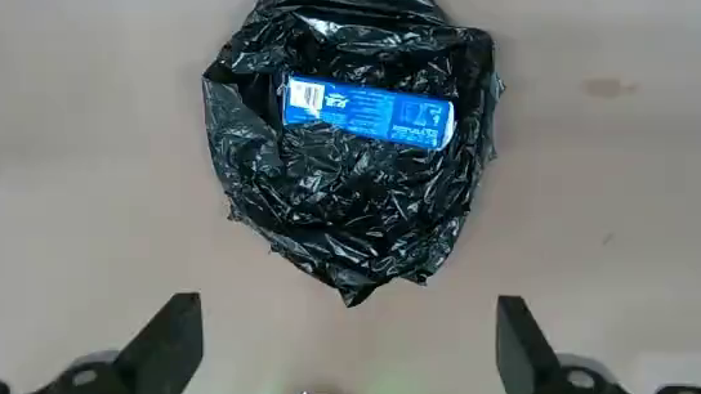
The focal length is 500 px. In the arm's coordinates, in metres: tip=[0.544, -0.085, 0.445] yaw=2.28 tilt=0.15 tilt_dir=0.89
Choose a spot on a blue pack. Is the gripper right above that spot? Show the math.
Blue pack: pixel (367, 110)
Where the gripper would land: (366, 90)
Offset right in the picture ~ 0.002 m
Offset up in the picture ~ -0.021 m
Picture right, in the arm's axes = (cos(yaw), sin(yaw)) = (cos(2.28), sin(2.28)) = (-0.651, 0.759)
Picture up, in the arm's axes = (-sin(yaw), cos(yaw)) = (-0.759, -0.651)
Move = offset right * picture right + offset up * picture up = 0.002 * (-0.651, 0.759) + (-0.021) * (-0.759, -0.651) = (0.015, 0.015) m
New position = tip + move = (0.544, -0.085) + (0.015, 0.015) = (0.559, -0.070) m
Length of the move = sqrt(0.015**2 + 0.015**2) = 0.021 m
Lined up (within 0.02 m)? 0.021 >= 0.02, so no
